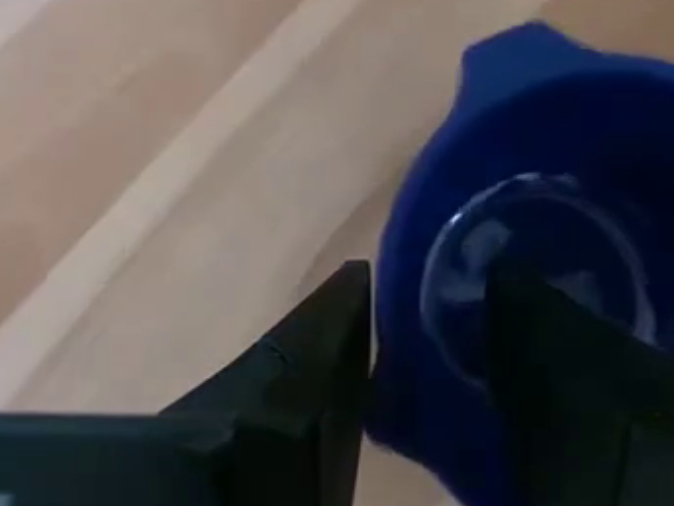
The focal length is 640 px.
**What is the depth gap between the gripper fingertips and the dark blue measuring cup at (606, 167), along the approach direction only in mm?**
17 millimeters

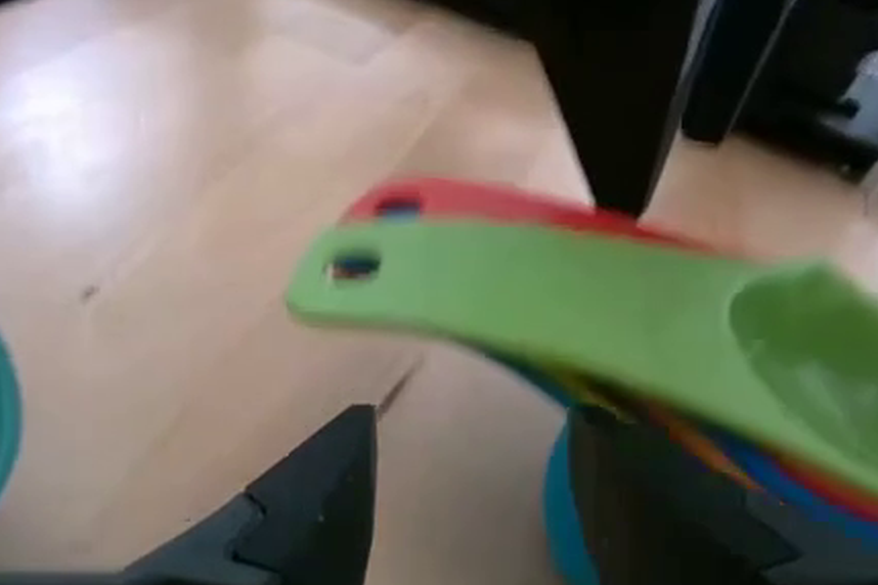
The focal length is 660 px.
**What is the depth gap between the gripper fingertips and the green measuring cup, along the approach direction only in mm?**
20 millimeters

